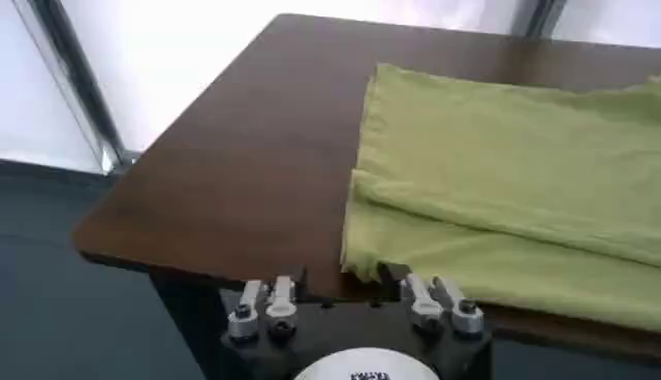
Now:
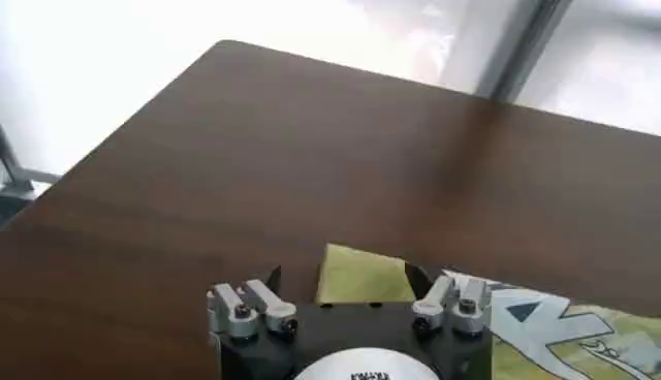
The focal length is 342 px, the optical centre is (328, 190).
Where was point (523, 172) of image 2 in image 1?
[537, 81]
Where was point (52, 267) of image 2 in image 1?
[205, 145]
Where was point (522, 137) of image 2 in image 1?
[542, 57]
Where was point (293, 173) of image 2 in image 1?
[346, 93]
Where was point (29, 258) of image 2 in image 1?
[192, 142]
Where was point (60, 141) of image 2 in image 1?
[155, 125]
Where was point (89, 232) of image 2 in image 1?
[220, 130]
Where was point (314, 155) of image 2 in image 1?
[361, 81]
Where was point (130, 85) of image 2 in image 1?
[207, 68]
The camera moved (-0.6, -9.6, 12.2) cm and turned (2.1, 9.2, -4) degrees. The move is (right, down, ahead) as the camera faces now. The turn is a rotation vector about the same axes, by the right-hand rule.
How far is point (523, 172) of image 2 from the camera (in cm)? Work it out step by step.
Same point in image 1: (537, 81)
Lens distortion: small
Corrected for the turn = (537, 81) rotated by (-2.1, -9.2, 4) degrees = (472, 114)
Shift in y = 114 - 172 = -58 px
Pixels from centre = 114 - 190 = -76 px
Depth = (focal length · move down - pixels from centre · move ahead) / shift = (342 · (-9.6) - (-76) · 12.2) / (-58) = (-3283.2 - (-927.2)) / (-58) = -2356 / (-58) = 40.6 cm
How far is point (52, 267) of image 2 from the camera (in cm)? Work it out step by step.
Same point in image 1: (205, 145)
Lens distortion: small
Corrected for the turn = (205, 145) rotated by (-2.1, -9.2, 4) degrees = (143, 144)
Shift in y = 144 - 267 = -123 px
Pixels from centre = 144 - 190 = -46 px
Depth = (focal length · move down - pixels from centre · move ahead) / shift = (342 · (-9.6) - (-46) · 12.2) / (-123) = (-3283.2 - (-561.2)) / (-123) = -2722 / (-123) = 22.1 cm
